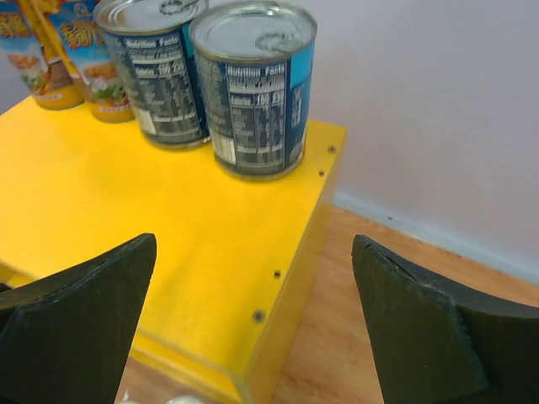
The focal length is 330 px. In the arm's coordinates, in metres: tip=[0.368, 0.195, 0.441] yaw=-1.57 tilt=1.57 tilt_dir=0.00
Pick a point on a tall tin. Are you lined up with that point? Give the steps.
Tall tin: at (253, 45)
Going straight down, the gripper lands at: (258, 311)
Gap right in the picture: about -0.002 m
Gap up in the picture: about 0.125 m
Picture right, in the arm's axes = (cos(yaw), sin(yaw)) = (cos(-1.57), sin(-1.57)) = (0.001, -1.000)
Picture up, in the arm's axes = (-sin(yaw), cos(yaw)) = (1.000, 0.001)
Move = gap right * picture right + gap up * picture up = -0.002 * (0.001, -1.000) + 0.125 * (1.000, 0.001) = (0.125, 0.002) m
Target = tip + move = (0.368, 0.195) + (0.125, 0.002) = (0.493, 0.197) m
Distance to move = sqrt(0.125^2 + 0.002^2) = 0.125 m
Lined up (within 0.02 m)? 0.125 >= 0.02, so no
